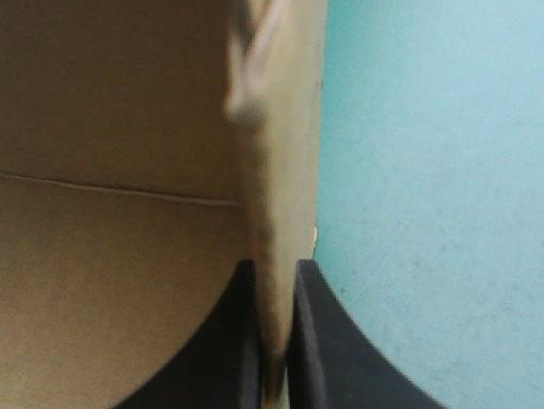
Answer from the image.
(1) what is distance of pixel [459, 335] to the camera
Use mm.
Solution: Estimated at 216 millimeters.
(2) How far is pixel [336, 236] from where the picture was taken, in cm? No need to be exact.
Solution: That's 24 centimeters.
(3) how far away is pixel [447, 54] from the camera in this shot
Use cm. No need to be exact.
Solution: 27 centimeters.
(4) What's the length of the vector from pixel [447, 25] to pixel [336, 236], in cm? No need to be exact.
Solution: I'd say 13 centimeters.
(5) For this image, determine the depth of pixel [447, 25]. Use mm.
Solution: Maybe 277 millimeters.
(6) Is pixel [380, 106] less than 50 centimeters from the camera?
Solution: yes
